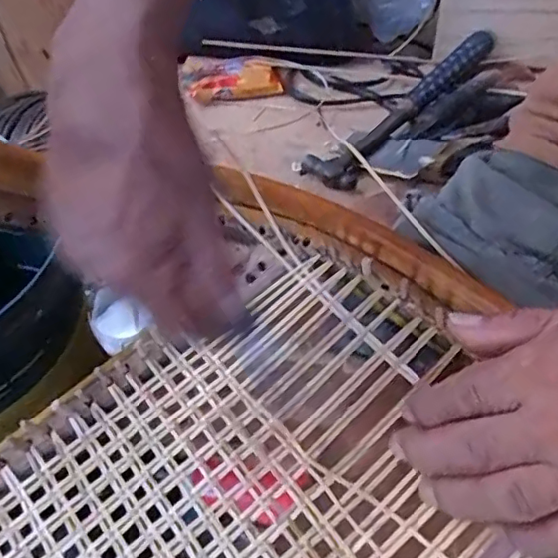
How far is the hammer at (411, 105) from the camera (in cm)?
57.7
